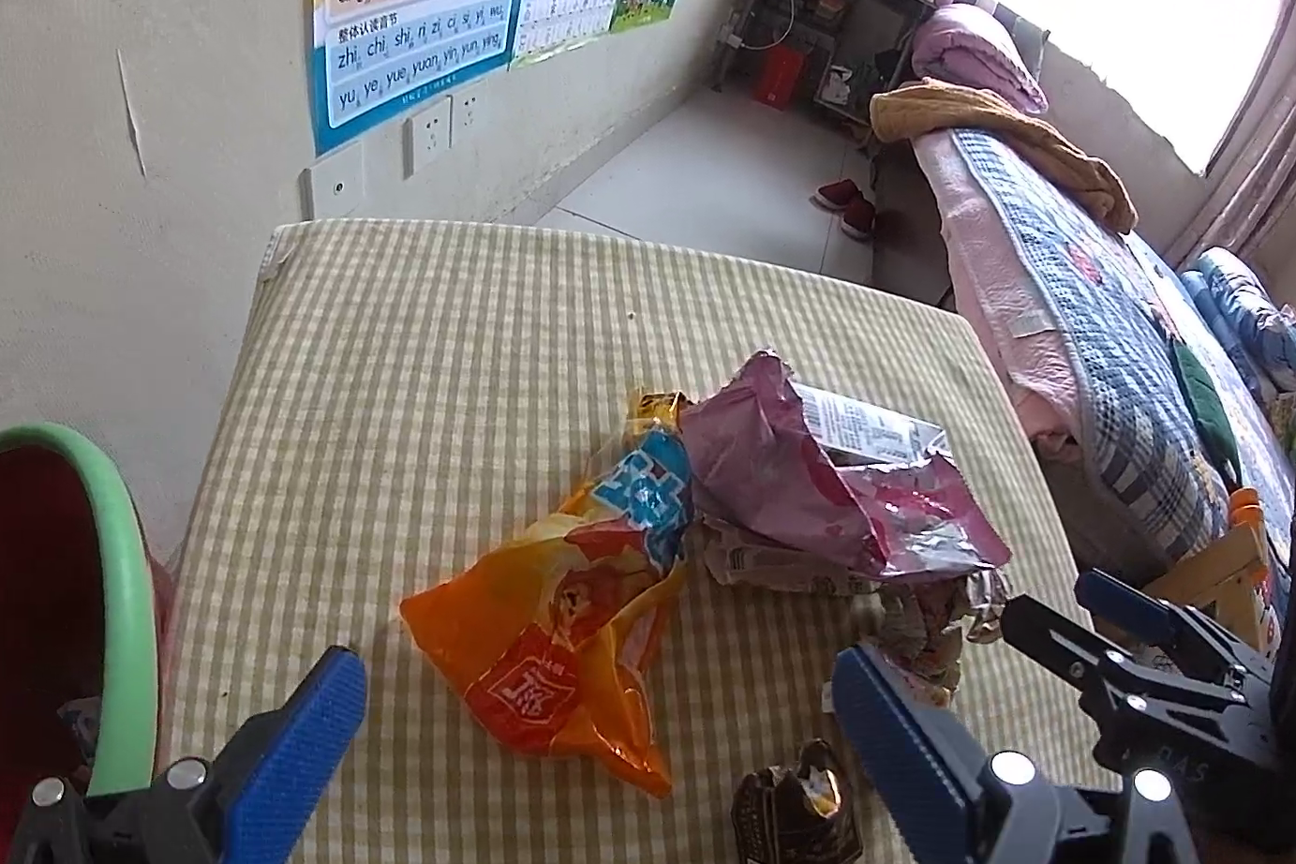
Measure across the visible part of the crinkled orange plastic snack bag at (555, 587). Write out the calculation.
Physical span ≈ 8.2 cm
Edges: (450, 580), (674, 596)
Span in pixels = √((674 − 450)² + (596 − 580)²) = 225 px
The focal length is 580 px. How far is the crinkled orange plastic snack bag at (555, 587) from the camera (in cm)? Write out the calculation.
Distance from the camera = focal length × physical span / span in pixels = 580 × 8.2 / 225 = 21.1 cm
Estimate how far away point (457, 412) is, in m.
0.28
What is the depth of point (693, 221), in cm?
124.7
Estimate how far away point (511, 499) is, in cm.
25.7
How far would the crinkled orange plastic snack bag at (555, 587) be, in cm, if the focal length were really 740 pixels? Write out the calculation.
Distance from the camera = focal length × physical span / span in pixels = 740 × 8.2 / 225 = 27.0 cm
